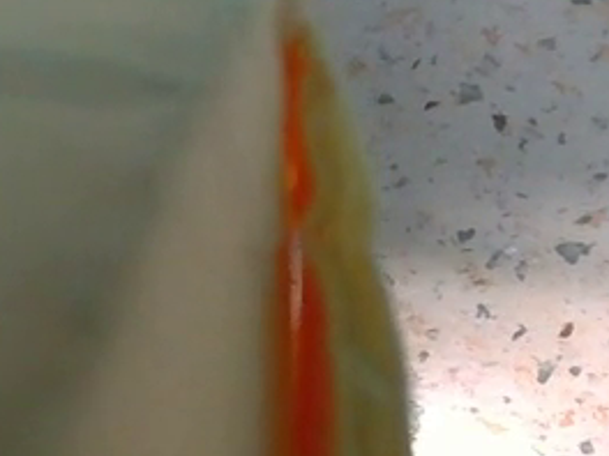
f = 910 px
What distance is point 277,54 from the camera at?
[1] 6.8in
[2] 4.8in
[2] 4.8in
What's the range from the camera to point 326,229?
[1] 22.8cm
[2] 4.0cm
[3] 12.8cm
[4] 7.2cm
[3] 12.8cm
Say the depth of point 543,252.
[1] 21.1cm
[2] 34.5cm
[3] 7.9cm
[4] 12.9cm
[4] 12.9cm
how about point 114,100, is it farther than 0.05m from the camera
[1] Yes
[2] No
[1] Yes
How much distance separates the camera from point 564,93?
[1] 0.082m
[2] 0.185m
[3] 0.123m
[3] 0.123m
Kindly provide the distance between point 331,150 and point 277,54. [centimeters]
1.5cm
